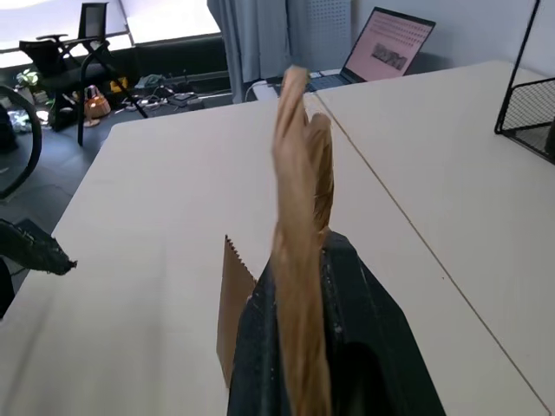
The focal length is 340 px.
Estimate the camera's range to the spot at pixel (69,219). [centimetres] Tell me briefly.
41.3 centimeters, roughly.
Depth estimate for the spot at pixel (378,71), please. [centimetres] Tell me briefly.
Around 92.8 centimeters.
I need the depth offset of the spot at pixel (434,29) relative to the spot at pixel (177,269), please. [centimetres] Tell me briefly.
That's about 50.5 centimeters.
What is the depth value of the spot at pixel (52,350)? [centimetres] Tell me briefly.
26.9 centimeters or so.
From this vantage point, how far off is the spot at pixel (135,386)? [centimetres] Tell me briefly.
Maybe 23.7 centimeters.
